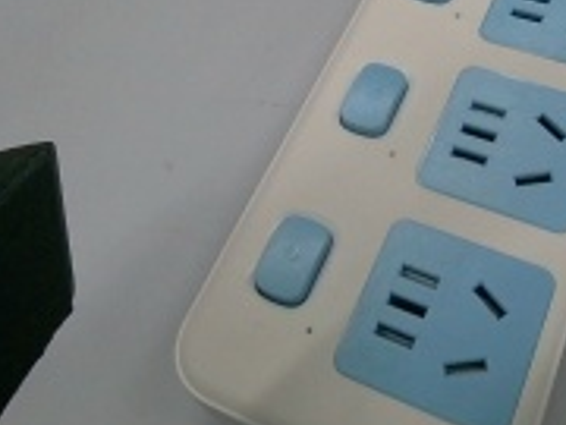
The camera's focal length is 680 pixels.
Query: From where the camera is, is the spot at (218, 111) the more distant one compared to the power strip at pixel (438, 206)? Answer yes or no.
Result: yes
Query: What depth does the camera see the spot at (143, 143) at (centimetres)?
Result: 19.9
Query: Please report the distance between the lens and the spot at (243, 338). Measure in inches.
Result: 5.4
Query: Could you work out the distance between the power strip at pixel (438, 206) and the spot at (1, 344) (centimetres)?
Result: 8.9
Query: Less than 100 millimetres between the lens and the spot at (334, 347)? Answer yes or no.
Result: no
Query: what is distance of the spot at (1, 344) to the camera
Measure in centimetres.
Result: 8.2
